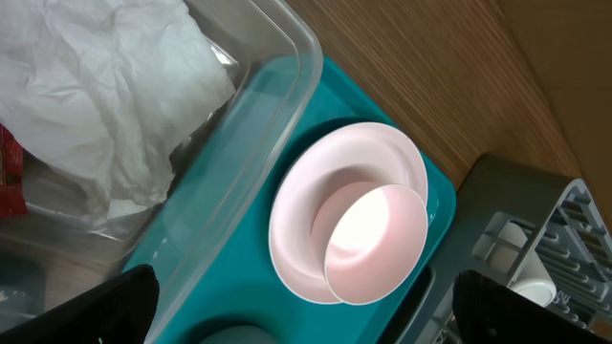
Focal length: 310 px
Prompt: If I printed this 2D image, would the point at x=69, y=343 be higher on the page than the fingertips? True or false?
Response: False.

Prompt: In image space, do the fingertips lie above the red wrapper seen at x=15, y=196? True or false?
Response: False.

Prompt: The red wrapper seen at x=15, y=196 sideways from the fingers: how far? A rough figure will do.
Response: For the red wrapper: 15 cm to the left.

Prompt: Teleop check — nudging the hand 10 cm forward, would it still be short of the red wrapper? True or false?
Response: False

